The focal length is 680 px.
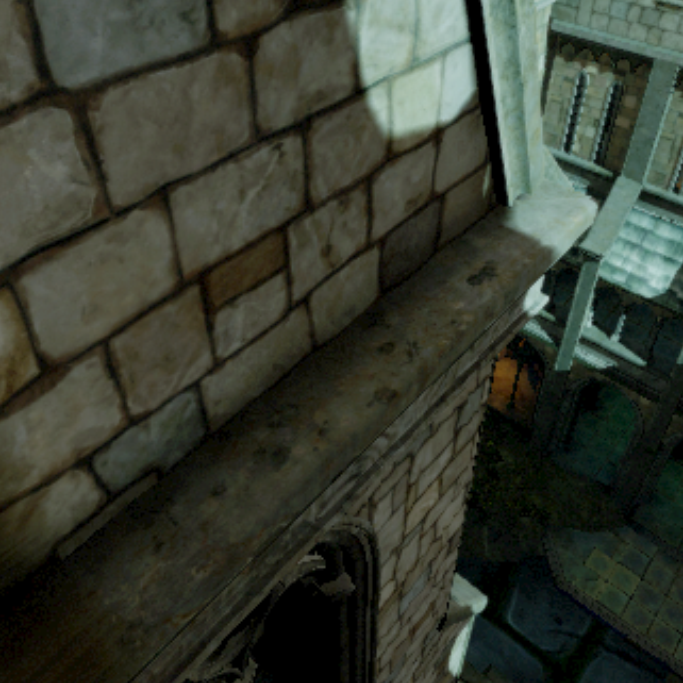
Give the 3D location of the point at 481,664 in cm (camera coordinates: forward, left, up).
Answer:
(2077, -408, -912)

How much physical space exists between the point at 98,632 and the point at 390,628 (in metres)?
4.36

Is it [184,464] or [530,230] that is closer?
[184,464]

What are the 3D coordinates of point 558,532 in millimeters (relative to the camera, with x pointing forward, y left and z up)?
(23137, -7173, -6138)

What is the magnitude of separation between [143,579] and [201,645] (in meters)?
0.69

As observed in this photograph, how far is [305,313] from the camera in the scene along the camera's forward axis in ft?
8.38

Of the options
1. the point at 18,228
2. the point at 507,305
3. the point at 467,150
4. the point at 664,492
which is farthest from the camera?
the point at 664,492

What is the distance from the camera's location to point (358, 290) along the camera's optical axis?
276 cm

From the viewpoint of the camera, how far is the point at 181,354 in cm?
213

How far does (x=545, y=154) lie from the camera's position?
362 cm

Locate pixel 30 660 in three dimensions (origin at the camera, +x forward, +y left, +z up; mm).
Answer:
(1989, 833, -842)

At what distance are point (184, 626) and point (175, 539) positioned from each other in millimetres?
314

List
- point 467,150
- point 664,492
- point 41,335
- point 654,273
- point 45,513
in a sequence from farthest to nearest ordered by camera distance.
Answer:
point 664,492 > point 654,273 > point 467,150 > point 45,513 > point 41,335

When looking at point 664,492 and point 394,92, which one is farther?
point 664,492

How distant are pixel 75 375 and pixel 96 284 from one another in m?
0.27

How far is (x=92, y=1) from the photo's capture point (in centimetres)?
134

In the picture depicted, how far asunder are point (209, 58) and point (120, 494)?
1.38m

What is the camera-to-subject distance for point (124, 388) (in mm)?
2006

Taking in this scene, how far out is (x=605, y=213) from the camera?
18177mm

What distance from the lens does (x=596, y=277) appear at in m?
18.9

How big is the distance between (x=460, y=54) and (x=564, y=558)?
74.1ft

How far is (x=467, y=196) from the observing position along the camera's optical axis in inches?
122

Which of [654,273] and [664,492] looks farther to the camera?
[664,492]
